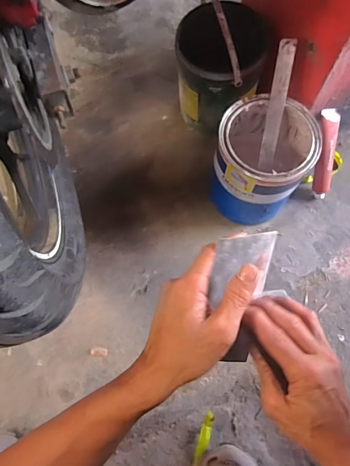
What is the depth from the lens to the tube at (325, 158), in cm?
71.8
